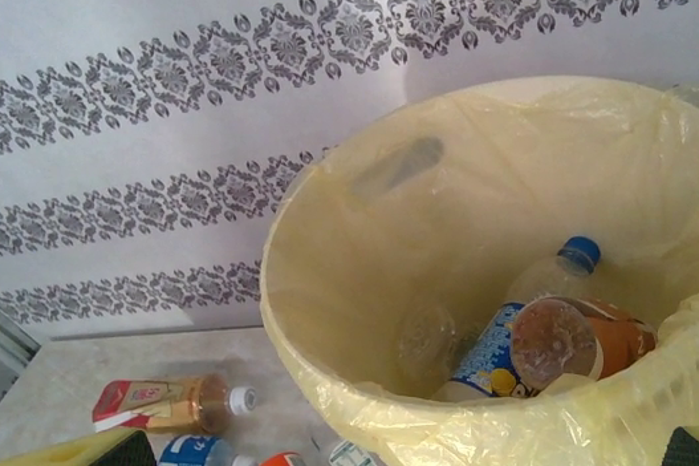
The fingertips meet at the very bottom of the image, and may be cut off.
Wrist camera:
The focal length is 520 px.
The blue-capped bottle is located 357 millimeters from the end effector's fingertips.
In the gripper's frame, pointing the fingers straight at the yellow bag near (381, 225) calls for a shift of 19 millimeters left and 79 millimeters down.
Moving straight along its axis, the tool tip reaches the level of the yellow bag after 301 millimeters.
